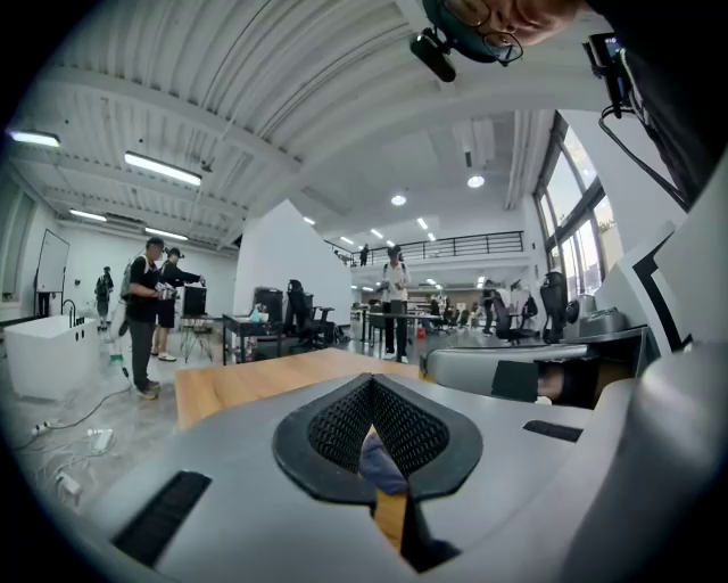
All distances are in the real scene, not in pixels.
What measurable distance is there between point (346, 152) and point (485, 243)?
5879mm

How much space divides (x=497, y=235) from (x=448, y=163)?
117.31 inches

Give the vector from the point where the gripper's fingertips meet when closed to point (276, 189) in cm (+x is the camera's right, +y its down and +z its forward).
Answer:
(-138.5, -156.3, 208.9)

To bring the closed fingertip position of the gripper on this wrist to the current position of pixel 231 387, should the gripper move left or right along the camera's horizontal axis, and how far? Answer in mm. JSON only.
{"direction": "left", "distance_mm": 523}

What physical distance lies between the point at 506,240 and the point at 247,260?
24.842 ft

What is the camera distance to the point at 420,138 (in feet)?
12.10

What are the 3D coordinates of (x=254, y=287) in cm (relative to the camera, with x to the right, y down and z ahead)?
(-220.7, -3.8, 296.8)

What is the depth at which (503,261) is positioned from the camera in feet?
16.14

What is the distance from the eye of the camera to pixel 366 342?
12.399 feet

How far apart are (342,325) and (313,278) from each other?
78.09 inches

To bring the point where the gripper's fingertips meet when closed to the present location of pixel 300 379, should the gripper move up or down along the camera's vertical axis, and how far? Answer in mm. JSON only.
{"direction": "down", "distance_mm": 345}

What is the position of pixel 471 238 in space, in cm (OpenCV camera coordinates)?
(375.7, -185.8, 557.8)

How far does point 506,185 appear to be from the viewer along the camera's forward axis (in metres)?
4.56

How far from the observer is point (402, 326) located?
1.82 m

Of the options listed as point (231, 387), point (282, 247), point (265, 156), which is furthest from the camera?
point (282, 247)

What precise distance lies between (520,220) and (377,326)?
247.35 inches

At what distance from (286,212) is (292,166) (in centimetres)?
232.6

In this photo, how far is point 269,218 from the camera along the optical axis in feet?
10.97

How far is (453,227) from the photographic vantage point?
5.91 metres

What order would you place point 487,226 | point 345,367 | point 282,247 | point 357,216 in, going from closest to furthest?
point 345,367, point 282,247, point 487,226, point 357,216

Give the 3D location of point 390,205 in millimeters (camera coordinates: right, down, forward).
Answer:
(931, -3490, 6678)

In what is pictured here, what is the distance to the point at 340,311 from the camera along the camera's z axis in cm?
566.6

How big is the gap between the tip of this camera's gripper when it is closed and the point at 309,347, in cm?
292.5

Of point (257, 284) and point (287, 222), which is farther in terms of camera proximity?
point (287, 222)

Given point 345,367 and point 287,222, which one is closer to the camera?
point 345,367

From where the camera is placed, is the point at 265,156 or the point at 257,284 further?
the point at 257,284

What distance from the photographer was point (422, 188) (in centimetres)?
573.6
